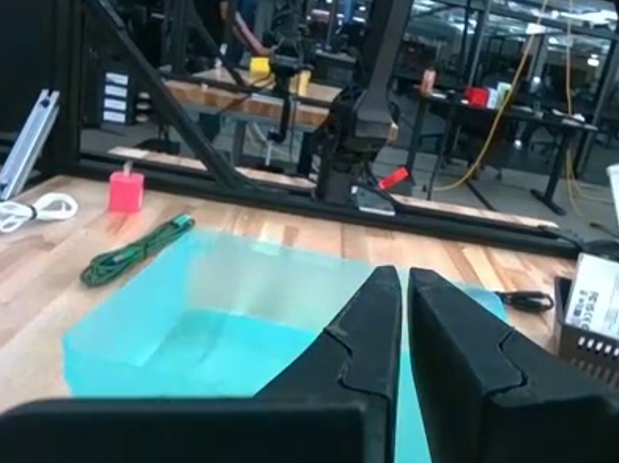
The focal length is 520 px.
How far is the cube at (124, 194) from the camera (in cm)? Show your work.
Physical size ≈ 6.0 cm
Edge pixels: (123, 214), (127, 163)
Apparent size = √((127 − 123)² + (214 − 163)²) = 51 px
Depth = focal length × physical size ÷ apparent size = 520 × 6.0 ÷ 51 = 61.2 cm
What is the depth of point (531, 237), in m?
0.757
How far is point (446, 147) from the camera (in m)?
4.192
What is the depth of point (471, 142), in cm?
438.0
